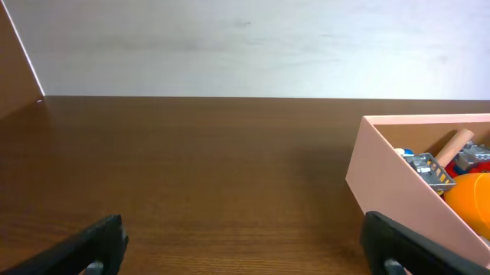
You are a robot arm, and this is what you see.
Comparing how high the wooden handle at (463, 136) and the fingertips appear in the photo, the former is higher.
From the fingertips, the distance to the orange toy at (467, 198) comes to 0.24m.
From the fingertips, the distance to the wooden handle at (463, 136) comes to 0.34m.
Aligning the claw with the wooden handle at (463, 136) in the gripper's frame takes 0.27m right and 0.06m down.
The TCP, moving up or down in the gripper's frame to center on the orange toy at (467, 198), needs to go 0.07m down.
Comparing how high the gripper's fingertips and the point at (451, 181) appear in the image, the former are lower.
